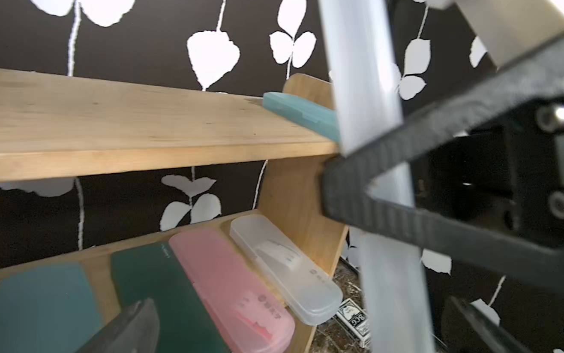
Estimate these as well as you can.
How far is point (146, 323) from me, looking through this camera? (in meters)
0.093 m

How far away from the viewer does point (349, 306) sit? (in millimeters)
702 mm

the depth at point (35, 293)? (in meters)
0.325 m

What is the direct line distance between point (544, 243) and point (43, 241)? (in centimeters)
64.9 cm

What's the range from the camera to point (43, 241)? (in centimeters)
52.1 cm

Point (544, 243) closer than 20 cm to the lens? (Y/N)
Y

